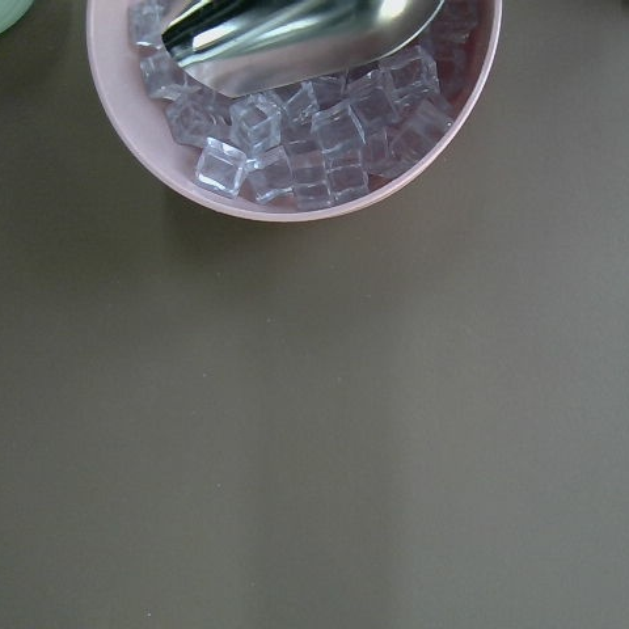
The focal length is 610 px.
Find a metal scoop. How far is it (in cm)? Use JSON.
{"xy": [241, 46], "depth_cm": 31.5}
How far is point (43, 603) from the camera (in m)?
0.394
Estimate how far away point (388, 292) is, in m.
0.381
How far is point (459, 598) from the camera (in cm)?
37.3
